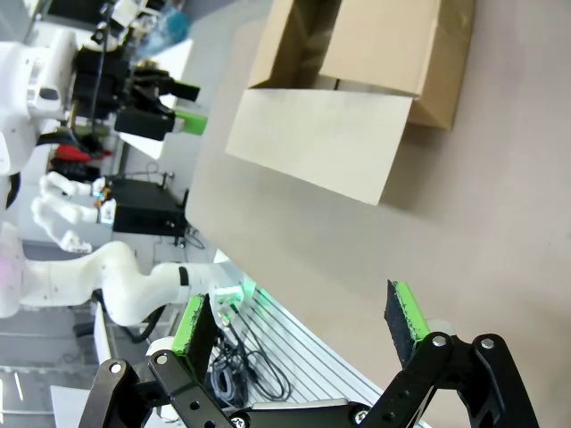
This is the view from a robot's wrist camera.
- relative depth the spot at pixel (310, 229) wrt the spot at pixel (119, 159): -522.4cm
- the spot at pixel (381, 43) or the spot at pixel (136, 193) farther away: the spot at pixel (136, 193)
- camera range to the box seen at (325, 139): 40.1cm
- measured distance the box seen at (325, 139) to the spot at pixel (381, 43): 14.2cm
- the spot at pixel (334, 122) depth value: 39.2cm
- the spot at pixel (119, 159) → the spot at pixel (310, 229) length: 631.4cm
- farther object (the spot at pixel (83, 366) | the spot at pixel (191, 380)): the spot at pixel (83, 366)
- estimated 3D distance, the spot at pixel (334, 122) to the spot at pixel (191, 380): 36.0cm
